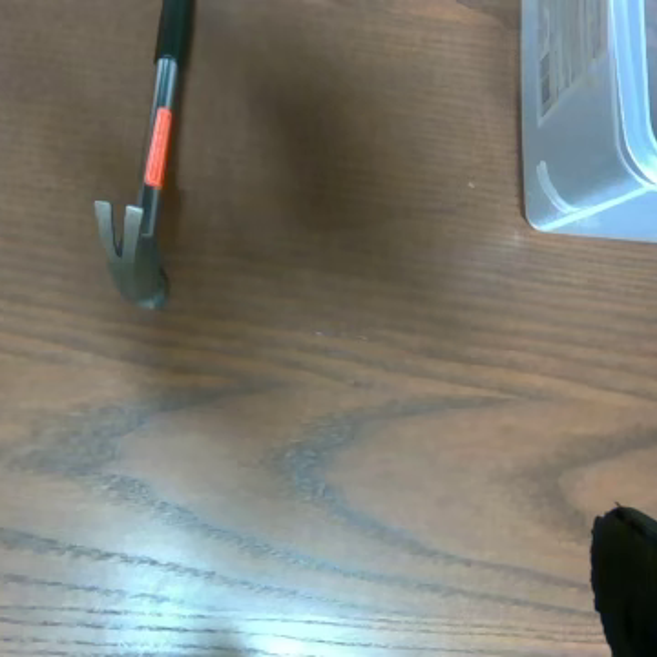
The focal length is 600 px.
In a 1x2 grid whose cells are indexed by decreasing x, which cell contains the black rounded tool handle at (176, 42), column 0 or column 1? column 1
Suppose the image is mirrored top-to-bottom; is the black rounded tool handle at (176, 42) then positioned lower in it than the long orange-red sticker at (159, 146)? yes
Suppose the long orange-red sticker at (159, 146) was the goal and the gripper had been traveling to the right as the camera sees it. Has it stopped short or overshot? overshot
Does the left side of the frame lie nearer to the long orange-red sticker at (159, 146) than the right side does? yes
